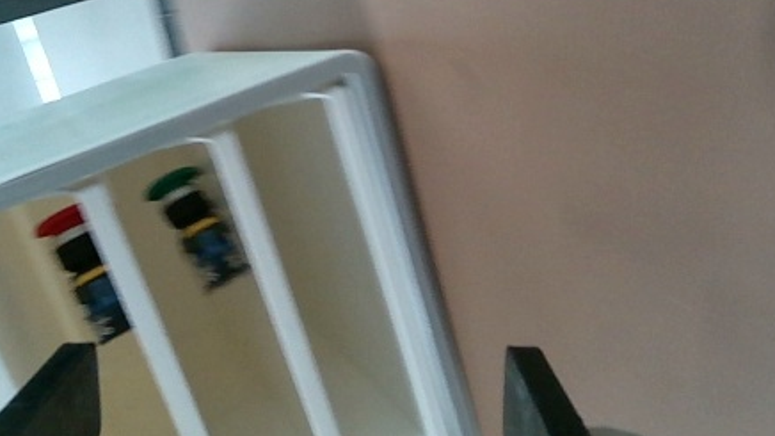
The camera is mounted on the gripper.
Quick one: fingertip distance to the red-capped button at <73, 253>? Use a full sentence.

From the end effector fingertips to the red-capped button at <73, 253> it is 0.257 m.

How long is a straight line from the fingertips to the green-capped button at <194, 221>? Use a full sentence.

Distance from the claw tips to the green-capped button at <194, 221> is estimated at 0.284 m.

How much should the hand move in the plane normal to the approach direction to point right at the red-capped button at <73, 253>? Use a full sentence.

Aligning the claw with the red-capped button at <73, 253> in the gripper's own frame takes 0.140 m to the left and 0.029 m down.

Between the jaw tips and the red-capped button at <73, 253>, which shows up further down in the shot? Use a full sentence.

The jaw tips are further down in the shot.

